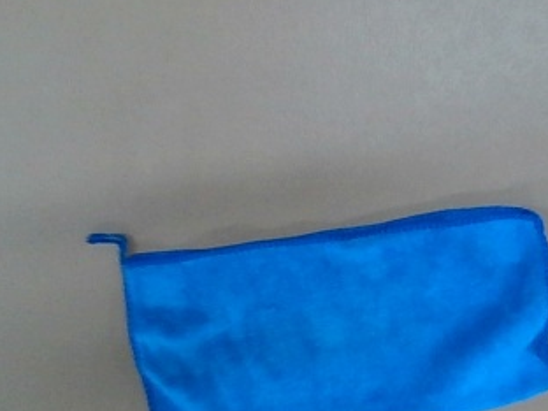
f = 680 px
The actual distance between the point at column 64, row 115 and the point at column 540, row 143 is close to 11.4 in.
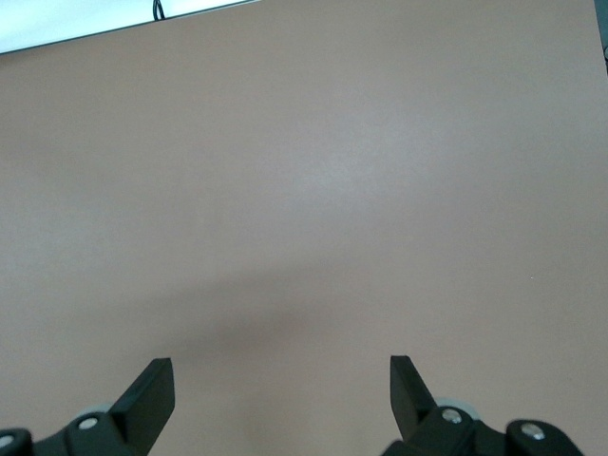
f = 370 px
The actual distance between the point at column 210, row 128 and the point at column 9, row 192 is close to 14.2 in.
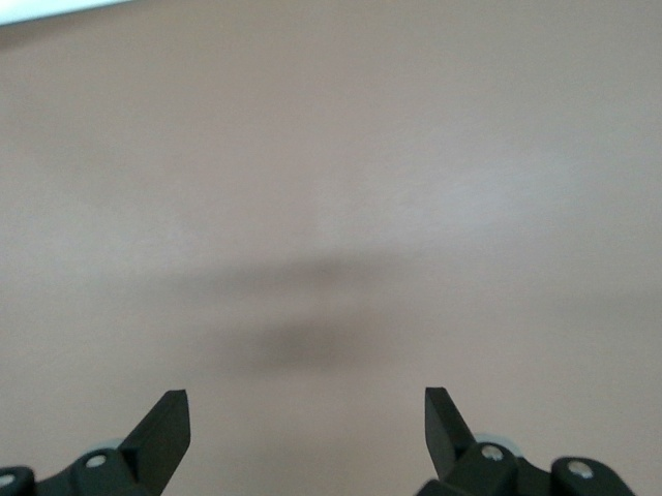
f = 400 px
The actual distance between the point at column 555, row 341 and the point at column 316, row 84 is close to 12.6 in.
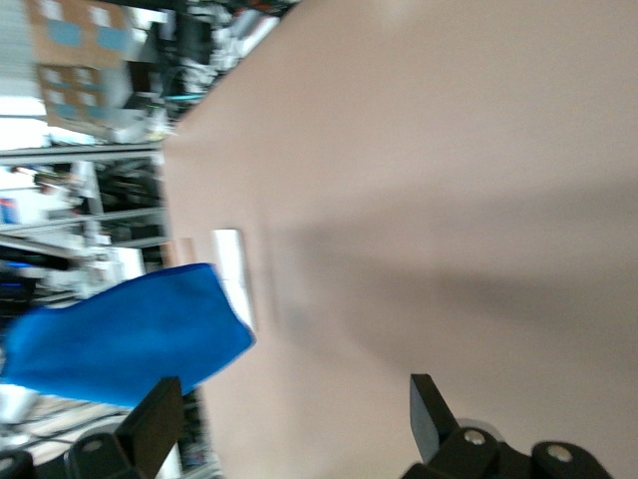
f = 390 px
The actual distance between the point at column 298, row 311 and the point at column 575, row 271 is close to 17.5 in.
